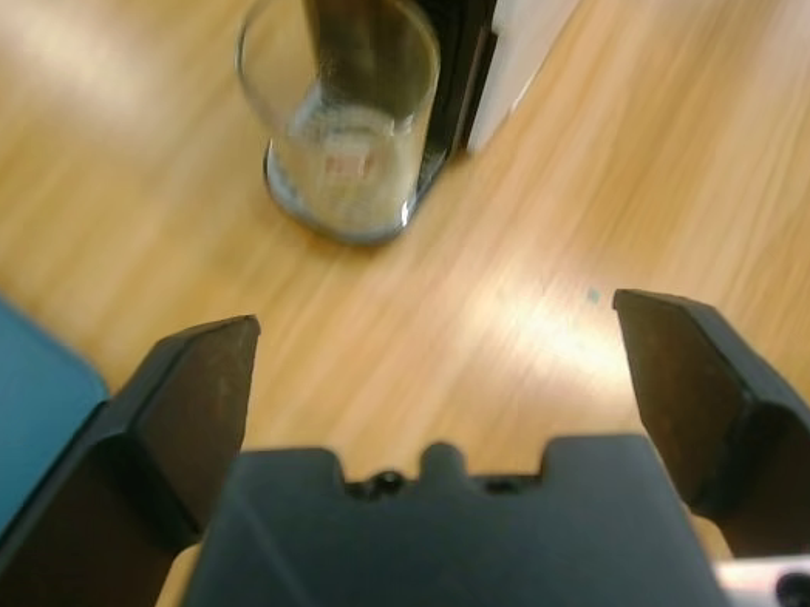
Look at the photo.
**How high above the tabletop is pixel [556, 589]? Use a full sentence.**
Pixel [556, 589] is 21.1 cm above the tabletop.

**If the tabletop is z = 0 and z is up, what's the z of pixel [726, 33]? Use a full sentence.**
Pixel [726, 33] is 0.0 cm above the tabletop.

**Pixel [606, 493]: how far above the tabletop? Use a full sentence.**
Measured up from the tabletop, pixel [606, 493] is at 20.5 cm.

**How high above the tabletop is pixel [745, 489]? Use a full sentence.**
Relative to the tabletop, the height of pixel [745, 489] is 18.0 cm.

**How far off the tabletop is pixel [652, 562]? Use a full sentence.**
Pixel [652, 562] is 21.0 cm above the tabletop.

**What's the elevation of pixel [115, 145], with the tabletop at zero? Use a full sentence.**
Relative to the tabletop, the height of pixel [115, 145] is 0.0 cm.

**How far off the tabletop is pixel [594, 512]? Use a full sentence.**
Pixel [594, 512] is 20.6 cm above the tabletop.

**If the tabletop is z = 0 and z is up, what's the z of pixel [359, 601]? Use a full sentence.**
Pixel [359, 601] is 20.8 cm above the tabletop.

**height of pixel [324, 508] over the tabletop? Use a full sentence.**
Measured up from the tabletop, pixel [324, 508] is at 20.1 cm.

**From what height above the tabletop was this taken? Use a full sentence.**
The lens's height over the tabletop is 25.5 cm.

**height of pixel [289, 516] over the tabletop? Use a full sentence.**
Measured up from the tabletop, pixel [289, 516] is at 20.1 cm.

